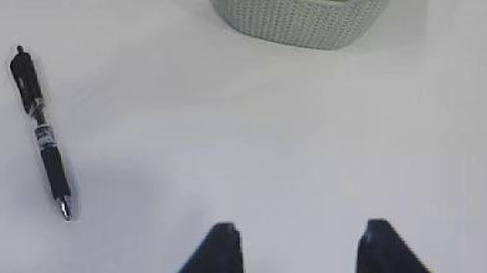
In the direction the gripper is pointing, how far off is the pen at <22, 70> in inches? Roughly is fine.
13 inches

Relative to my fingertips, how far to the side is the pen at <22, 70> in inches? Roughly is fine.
left by 8 inches

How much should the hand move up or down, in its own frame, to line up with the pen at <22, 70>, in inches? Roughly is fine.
down by 3 inches

